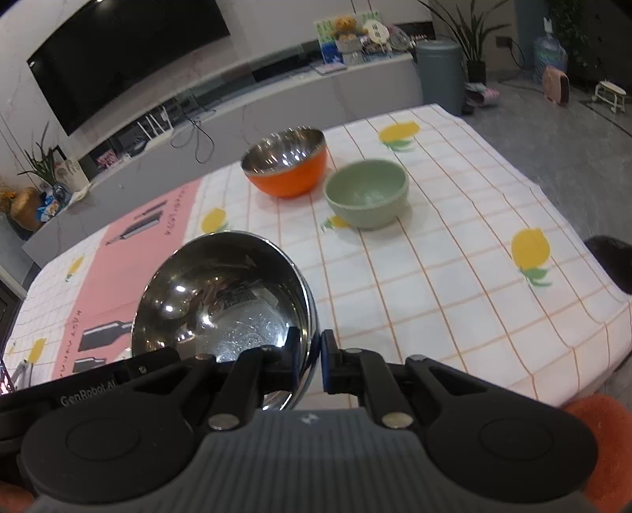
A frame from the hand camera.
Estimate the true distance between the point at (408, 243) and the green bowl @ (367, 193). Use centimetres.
A string stretched from the point at (408, 243) to the green bowl @ (367, 193) would measure 8.9 centimetres.
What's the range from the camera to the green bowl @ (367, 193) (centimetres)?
Measured from the camera, the green bowl @ (367, 193) is 36.0 centimetres away.
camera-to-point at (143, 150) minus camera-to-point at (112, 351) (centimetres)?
The distance from the camera to the point at (143, 150) minus the distance to the point at (112, 351) comes out to 108.5 centimetres.
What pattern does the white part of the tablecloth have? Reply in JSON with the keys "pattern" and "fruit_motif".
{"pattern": "grid of thin lines", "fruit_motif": "lemons"}
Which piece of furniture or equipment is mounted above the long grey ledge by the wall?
A large black television is mounted on the wall above the ledge.
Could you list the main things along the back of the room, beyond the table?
Television, potted plants, grey bin, water bottle
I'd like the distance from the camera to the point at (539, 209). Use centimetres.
The point at (539, 209) sits 28.4 centimetres from the camera.
